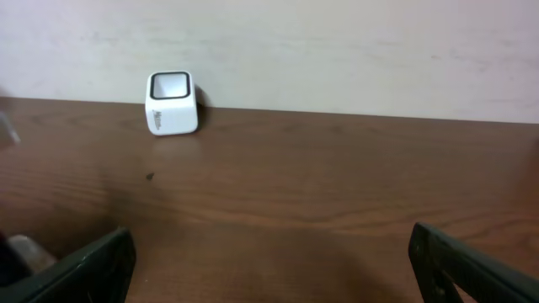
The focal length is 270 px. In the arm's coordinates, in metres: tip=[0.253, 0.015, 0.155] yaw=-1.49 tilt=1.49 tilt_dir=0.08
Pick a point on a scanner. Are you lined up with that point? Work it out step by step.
Scanner: at (172, 103)
Where the gripper would land if lowered straight down: below the picture
Offset right in the picture ≈ -0.163 m
Offset up in the picture ≈ 0.379 m
Picture right, in the arm's axes = (cos(yaw), sin(yaw)) = (cos(-1.49), sin(-1.49)) = (0.081, -0.997)
Picture up, in the arm's axes = (-sin(yaw), cos(yaw)) = (0.997, 0.081)
Move = offset right × picture right + offset up × picture up = -0.163 × (0.081, -0.997) + 0.379 × (0.997, 0.081) = (0.365, 0.193) m
New position = tip + move = (0.253, 0.015) + (0.365, 0.193) = (0.618, 0.208) m
Distance to move = √(0.365² + 0.193²) = 0.413 m
Lined up (within 0.02 m)? 0.413 ≥ 0.02, so no
